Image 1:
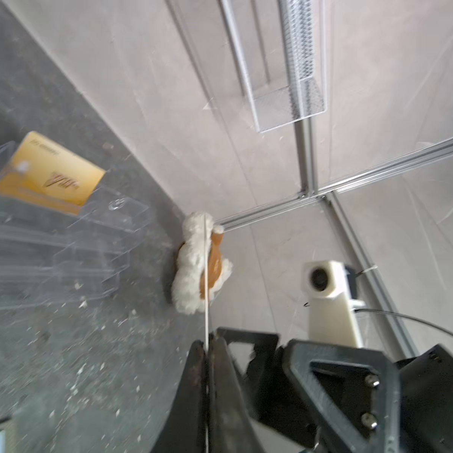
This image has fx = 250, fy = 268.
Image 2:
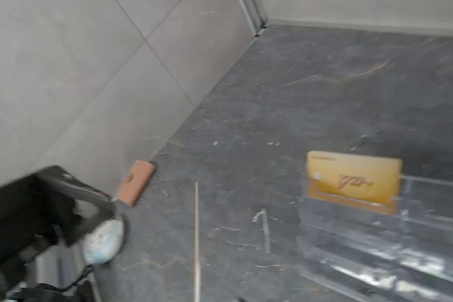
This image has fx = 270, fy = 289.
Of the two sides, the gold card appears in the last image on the right.
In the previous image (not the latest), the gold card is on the left.
